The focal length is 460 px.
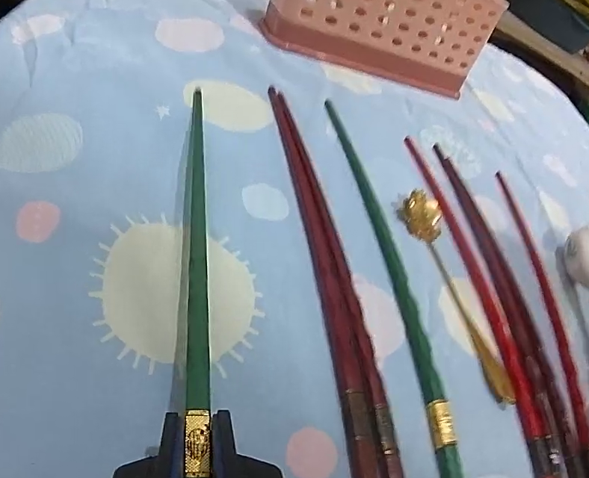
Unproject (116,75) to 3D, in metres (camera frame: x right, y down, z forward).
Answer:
(-0.102, -0.103, 0.253)

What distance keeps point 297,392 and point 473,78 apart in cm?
42.3

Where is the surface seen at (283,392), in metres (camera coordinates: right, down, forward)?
(-0.003, 0.055, 0.160)

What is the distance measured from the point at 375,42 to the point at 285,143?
0.15m

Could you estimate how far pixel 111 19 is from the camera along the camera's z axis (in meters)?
0.30

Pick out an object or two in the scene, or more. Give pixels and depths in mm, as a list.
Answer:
- rack (383, 8): 319 mm
- green chopstick (196, 269): 168 mm
- gold spoon (451, 284): 228 mm

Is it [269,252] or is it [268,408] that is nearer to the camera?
[268,408]

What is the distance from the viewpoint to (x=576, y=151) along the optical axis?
1.492ft

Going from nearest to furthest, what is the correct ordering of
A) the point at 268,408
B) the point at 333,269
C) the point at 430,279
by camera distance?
the point at 268,408, the point at 333,269, the point at 430,279

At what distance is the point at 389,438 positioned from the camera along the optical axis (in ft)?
0.52

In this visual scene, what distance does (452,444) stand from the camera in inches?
6.50

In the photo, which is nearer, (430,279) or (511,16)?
(430,279)

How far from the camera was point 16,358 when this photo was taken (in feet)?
0.43

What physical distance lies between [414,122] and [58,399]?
290 millimetres

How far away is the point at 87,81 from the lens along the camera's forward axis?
24.2cm

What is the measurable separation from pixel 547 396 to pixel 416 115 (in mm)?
216

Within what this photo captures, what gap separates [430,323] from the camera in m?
0.21

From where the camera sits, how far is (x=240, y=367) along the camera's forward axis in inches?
6.32
